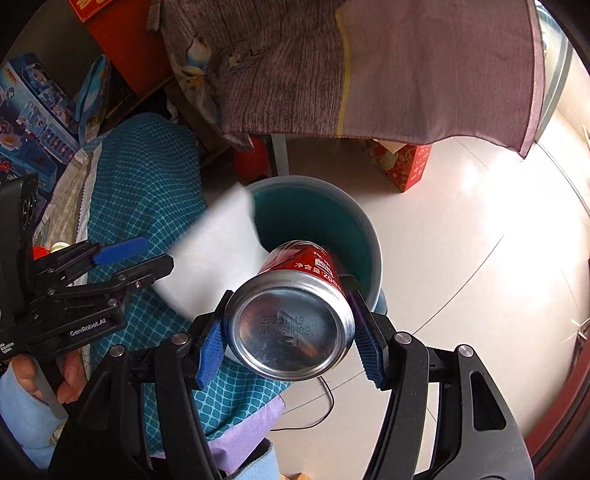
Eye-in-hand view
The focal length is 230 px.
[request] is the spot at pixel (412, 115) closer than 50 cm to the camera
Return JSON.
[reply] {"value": true}
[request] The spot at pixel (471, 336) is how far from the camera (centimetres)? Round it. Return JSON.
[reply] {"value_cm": 47}
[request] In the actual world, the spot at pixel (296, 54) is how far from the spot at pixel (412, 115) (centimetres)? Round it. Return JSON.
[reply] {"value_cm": 24}
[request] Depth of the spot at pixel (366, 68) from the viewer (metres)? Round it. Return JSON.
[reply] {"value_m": 0.29}
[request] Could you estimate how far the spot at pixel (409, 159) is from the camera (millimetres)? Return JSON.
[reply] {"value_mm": 560}
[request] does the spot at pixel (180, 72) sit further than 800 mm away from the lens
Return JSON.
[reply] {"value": false}
